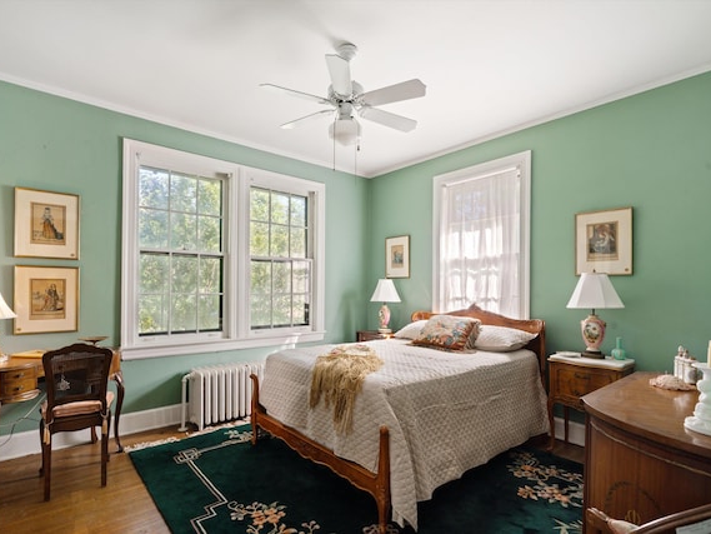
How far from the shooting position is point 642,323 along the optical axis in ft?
9.89

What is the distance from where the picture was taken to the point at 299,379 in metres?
2.78

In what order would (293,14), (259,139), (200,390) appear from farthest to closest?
(259,139) → (200,390) → (293,14)

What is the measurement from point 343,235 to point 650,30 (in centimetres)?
355

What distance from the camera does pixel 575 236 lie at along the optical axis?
3404 millimetres

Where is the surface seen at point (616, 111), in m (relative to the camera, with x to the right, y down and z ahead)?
(2.15, -1.28, 3.20)

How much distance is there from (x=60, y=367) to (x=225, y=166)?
2447 millimetres

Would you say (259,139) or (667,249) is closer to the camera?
(667,249)

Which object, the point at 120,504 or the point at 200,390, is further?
the point at 200,390

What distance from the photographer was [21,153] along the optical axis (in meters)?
2.92

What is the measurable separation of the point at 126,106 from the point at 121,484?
10.1ft

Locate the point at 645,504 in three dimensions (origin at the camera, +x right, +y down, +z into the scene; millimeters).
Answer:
(1106, 908, 1485)

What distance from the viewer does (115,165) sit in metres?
3.36

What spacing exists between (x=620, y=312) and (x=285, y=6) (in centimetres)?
328

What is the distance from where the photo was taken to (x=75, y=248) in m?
3.11

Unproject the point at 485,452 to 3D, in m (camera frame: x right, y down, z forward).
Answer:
(0.89, 1.27, 2.64)

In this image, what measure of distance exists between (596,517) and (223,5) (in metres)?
2.88

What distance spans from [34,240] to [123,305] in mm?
824

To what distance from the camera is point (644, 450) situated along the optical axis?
59.0 inches

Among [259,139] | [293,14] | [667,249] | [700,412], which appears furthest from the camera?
[259,139]

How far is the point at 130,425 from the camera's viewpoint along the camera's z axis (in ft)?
11.0

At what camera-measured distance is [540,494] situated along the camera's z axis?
2.46m

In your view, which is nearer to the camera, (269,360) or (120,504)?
(120,504)
